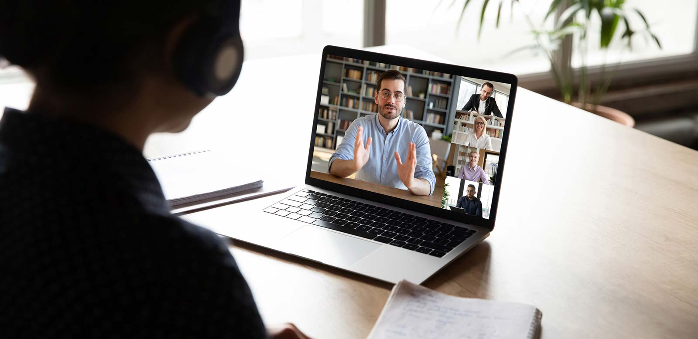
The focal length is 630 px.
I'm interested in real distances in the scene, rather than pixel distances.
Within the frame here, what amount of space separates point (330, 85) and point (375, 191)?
0.69 feet

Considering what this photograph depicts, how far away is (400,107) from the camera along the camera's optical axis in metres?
1.03

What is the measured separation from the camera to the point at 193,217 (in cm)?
105

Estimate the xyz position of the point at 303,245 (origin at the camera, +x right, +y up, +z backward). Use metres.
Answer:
(-0.07, -0.11, -0.94)

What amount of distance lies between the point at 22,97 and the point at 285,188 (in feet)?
2.77

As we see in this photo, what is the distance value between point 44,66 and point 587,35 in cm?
349

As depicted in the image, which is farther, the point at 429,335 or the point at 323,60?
the point at 323,60

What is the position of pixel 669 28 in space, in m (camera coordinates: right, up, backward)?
(2.09, 0.92, -4.13)

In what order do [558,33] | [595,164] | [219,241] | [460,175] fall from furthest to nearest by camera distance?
[558,33] → [595,164] → [460,175] → [219,241]

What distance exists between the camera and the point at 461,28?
3.50m

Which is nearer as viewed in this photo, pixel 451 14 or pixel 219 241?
pixel 219 241

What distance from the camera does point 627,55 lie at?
3.98m

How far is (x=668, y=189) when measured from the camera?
117cm

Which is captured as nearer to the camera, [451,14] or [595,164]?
[595,164]

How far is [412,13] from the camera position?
10.8ft

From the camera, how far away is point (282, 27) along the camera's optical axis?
3201mm

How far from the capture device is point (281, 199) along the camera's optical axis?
3.58 feet

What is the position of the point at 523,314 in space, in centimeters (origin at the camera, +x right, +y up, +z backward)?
(21, -17, -76)

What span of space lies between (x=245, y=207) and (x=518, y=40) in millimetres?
3002

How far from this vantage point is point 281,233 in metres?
0.97

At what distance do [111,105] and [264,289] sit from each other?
1.39 feet

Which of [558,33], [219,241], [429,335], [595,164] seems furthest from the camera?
[558,33]

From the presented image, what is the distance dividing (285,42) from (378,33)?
0.49 meters
